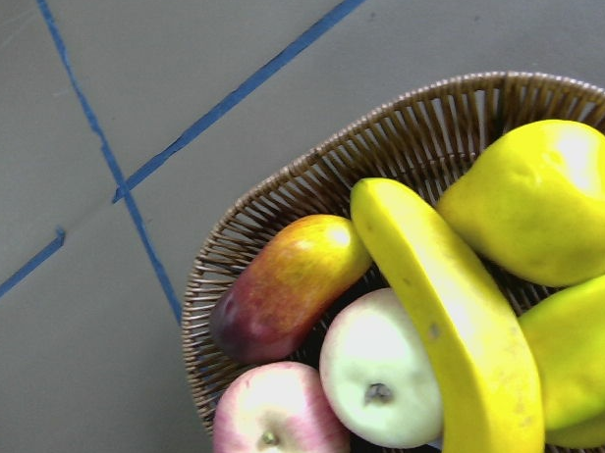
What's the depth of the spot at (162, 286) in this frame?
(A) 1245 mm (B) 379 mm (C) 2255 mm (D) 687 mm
B

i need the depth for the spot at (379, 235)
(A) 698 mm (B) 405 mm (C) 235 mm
C

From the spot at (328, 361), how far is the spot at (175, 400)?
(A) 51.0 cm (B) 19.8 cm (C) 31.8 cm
B

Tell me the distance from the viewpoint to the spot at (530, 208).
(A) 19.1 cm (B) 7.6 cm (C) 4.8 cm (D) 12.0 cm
A

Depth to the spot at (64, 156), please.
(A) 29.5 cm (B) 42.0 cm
B

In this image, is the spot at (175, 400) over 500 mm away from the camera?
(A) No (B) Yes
A

